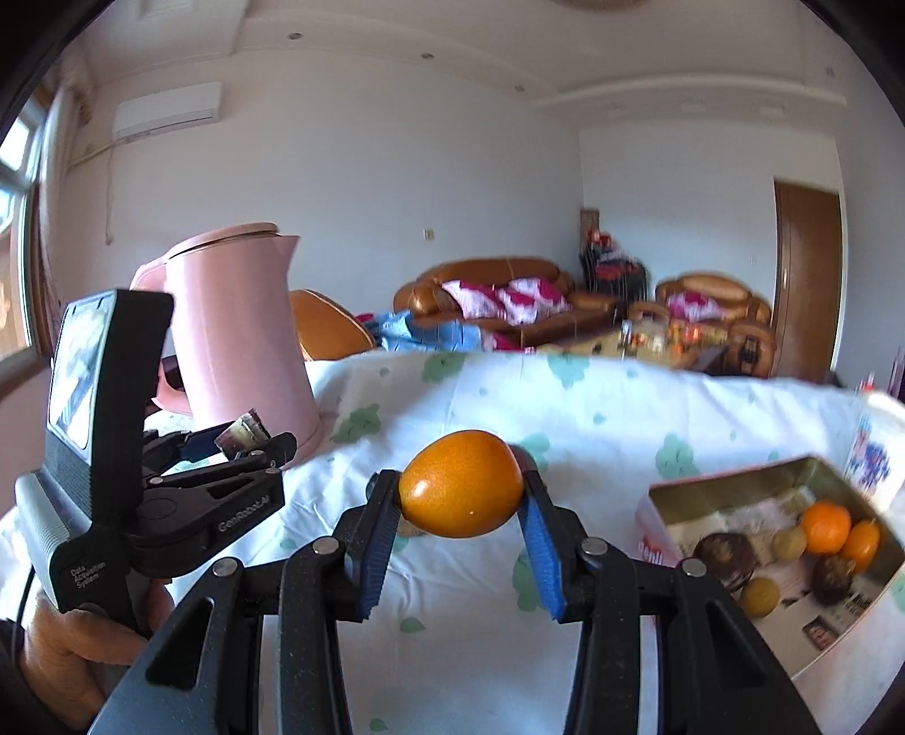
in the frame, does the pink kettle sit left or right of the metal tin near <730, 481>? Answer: left
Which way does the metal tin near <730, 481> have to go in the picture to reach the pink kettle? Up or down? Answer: up
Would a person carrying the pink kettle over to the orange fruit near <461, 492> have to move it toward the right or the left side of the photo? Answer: right
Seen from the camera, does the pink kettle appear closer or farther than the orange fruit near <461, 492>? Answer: farther
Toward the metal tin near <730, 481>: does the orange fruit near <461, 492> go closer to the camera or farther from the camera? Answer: farther
